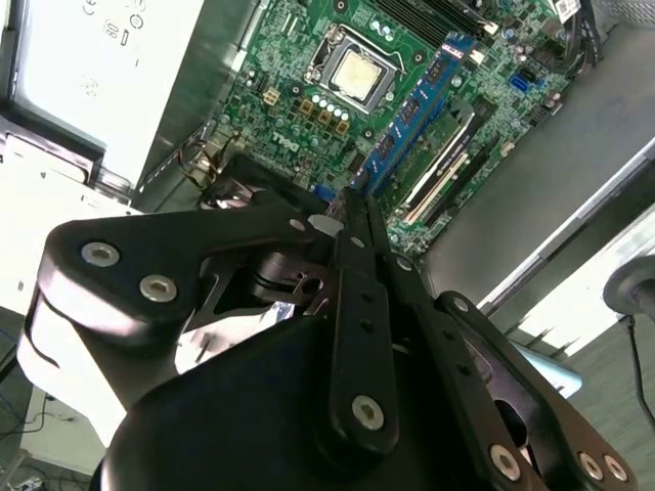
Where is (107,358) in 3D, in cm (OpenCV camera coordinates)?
(-3.9, 2.1, 7.1)

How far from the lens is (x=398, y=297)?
0.368ft

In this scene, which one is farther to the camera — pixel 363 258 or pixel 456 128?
pixel 456 128

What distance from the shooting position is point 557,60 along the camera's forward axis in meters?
0.325

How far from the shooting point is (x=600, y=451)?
88 millimetres

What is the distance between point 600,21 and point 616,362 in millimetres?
1880

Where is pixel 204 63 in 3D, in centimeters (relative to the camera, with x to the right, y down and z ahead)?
(-7.9, -11.5, 26.0)

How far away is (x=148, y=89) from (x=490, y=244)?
0.271m

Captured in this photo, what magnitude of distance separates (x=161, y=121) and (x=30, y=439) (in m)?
2.459

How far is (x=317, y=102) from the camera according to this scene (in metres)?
0.357

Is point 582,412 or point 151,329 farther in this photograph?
point 582,412

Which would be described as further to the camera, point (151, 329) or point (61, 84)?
point (61, 84)

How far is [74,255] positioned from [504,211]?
331 mm

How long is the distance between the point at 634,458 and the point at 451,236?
2499mm

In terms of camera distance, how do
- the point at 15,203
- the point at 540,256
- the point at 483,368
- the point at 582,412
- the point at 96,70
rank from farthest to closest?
the point at 582,412 > the point at 15,203 > the point at 540,256 > the point at 96,70 > the point at 483,368

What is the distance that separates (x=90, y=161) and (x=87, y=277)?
0.656ft

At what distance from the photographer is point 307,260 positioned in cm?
12.0

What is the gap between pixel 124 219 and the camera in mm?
86

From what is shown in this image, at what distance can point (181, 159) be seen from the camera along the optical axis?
12.60 inches

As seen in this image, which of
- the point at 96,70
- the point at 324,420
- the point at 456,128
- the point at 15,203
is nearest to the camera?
the point at 324,420

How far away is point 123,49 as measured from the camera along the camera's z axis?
0.210 meters

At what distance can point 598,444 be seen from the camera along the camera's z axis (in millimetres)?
90

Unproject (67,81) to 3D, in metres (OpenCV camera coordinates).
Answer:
(-0.142, -0.088, 0.220)
